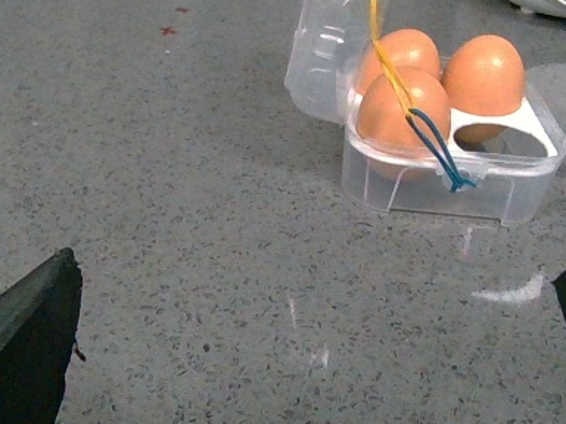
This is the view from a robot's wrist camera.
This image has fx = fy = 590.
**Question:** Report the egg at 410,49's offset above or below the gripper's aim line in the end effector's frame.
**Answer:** Down: 3.2 cm

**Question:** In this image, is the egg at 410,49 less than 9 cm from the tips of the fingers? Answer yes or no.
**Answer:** No

